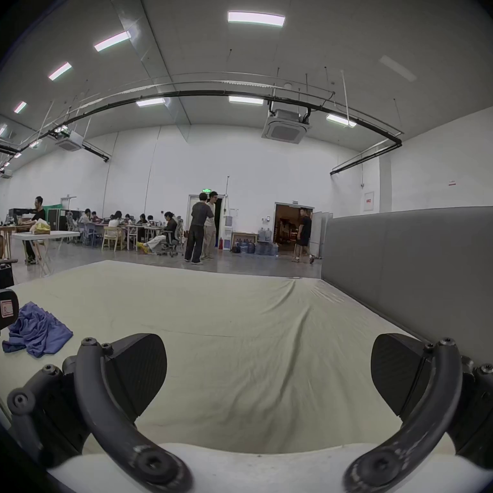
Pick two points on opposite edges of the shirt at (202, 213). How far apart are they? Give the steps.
True size ≈ 58.5 cm
Endpoints: (202, 226), (203, 202)
Size in the image = sqrt((203 - 202)^2 + (226 - 202)^2) = 24 px
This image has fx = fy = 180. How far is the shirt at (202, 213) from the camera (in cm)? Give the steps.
Depth = focal length * true size / size in the image = 180 * 58.5 / 24 = 438.8 cm
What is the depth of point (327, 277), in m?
1.341
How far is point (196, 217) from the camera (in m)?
4.155
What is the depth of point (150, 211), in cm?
638.0
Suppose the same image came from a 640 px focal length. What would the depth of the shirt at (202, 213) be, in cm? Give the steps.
Depth = focal length * true size / size in the image = 640 * 58.5 / 24 = 1560.0 cm
